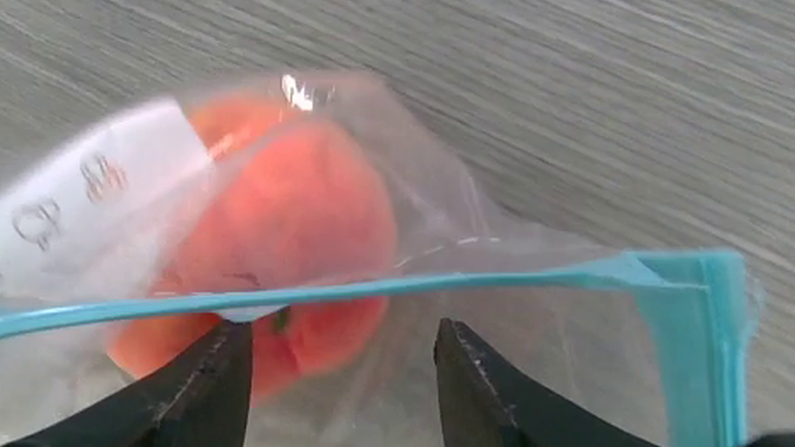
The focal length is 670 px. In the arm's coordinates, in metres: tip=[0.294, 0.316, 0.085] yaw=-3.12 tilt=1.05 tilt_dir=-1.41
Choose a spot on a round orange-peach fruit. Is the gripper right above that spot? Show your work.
Round orange-peach fruit: pixel (269, 250)
Going straight down, the gripper lands at: (391, 346)
Error right in the image ≈ -0.015 m
Error up in the image ≈ 0.018 m
Image right, in the arm's axes = (cos(yaw), sin(yaw)) = (cos(-3.12), sin(-3.12)) = (-1.000, -0.022)
Image up, in the arm's axes = (-sin(yaw), cos(yaw)) = (0.022, -1.000)
Move = error right * image right + error up * image up = -0.015 * (-1.000, -0.022) + 0.018 * (0.022, -1.000) = (0.015, -0.018) m
Goal = tip + move = (0.294, 0.316) + (0.015, -0.018) = (0.309, 0.298) m
Distance to move = sqrt(0.015^2 + (-0.018)^2) = 0.023 m
Lined up (within 0.02 m)? 0.023 >= 0.02, so no
